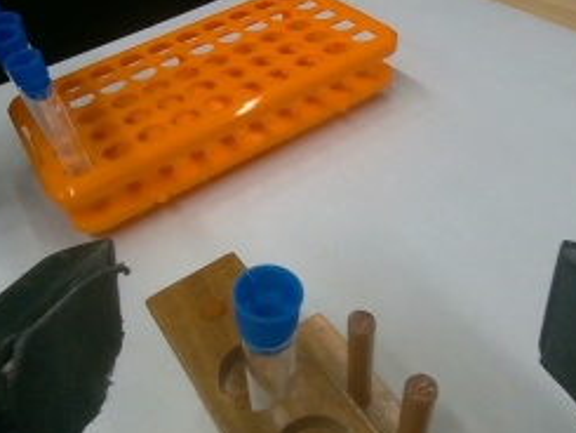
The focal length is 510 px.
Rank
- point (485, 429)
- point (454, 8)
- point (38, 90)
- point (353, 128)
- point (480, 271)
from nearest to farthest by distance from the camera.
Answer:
point (485, 429)
point (38, 90)
point (480, 271)
point (353, 128)
point (454, 8)

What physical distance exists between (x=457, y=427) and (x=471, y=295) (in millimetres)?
69

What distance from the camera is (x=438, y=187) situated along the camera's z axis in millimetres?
310

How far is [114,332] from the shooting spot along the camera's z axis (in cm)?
8.5

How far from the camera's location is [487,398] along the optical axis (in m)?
0.219

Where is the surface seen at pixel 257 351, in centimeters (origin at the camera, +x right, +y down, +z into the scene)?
(-0.7, 3.3, 12.2)

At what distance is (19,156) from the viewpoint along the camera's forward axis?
1.252 feet

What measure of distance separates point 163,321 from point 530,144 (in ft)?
0.871

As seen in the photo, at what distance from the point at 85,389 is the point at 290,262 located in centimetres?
20.9

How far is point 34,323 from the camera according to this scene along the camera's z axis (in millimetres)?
64

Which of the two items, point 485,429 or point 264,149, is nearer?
point 485,429

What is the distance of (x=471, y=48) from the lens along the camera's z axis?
1.349 ft

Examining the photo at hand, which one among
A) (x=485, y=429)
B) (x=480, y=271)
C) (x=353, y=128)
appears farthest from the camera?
(x=353, y=128)

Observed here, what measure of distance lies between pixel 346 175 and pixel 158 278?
13.2 centimetres

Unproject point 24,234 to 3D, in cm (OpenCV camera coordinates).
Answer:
(-16.8, 1.1, 32.2)

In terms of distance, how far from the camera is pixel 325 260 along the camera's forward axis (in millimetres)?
281

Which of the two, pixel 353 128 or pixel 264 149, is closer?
pixel 264 149

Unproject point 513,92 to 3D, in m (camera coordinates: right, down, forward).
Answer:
(0.159, -0.087, 0.366)

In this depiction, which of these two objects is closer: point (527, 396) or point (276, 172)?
point (527, 396)

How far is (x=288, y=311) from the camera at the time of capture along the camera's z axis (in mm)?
114

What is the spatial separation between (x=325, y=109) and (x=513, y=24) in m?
0.199

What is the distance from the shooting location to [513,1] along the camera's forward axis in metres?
0.489

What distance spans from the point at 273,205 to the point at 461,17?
0.262 metres
